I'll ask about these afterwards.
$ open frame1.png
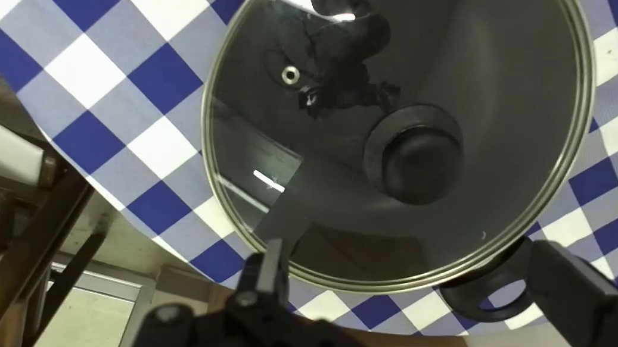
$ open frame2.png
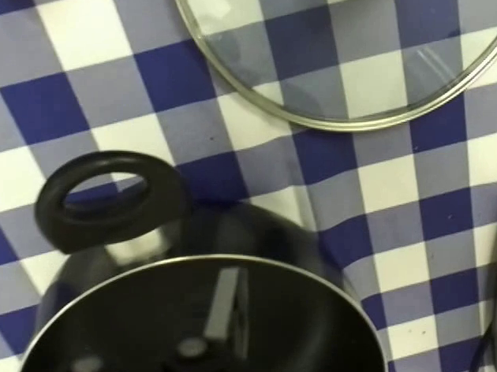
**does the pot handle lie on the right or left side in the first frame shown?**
right

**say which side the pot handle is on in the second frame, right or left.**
left

